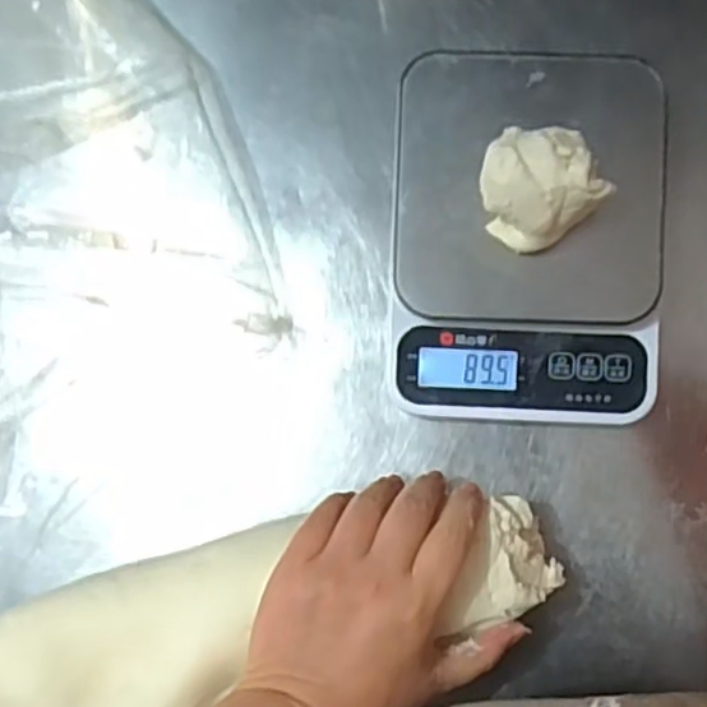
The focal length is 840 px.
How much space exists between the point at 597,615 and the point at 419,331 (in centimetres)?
18.7

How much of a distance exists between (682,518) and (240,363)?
267 mm

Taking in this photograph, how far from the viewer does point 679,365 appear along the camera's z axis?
44.9cm

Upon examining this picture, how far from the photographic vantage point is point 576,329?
1.435ft

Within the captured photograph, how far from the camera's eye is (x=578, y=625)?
17.44 inches

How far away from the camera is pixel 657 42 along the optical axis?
0.472m

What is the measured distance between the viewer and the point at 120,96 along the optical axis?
1.581 feet

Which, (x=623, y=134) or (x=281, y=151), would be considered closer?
(x=623, y=134)

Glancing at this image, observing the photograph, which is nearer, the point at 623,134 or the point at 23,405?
the point at 623,134

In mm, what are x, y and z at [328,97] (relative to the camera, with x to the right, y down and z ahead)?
(-10, -144, 498)

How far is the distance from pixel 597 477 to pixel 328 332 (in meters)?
0.174

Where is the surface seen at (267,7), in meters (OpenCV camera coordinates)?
(-0.045, -0.198, 0.514)

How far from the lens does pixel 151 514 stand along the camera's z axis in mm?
498

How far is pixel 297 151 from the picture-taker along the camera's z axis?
1.633 feet

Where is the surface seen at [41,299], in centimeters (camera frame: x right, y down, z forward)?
(-16.9, -2.8, 49.8)

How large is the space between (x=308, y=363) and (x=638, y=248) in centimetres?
19.5

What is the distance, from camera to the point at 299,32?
1.664 feet

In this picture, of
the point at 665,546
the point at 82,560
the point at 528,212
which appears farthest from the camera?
the point at 82,560

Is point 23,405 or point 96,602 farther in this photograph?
point 23,405

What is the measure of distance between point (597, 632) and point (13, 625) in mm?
304

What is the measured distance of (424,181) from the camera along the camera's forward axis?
44.5 cm

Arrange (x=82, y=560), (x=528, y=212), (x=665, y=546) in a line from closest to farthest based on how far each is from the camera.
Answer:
(x=528, y=212), (x=665, y=546), (x=82, y=560)

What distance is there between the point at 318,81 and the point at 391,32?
0.162 feet
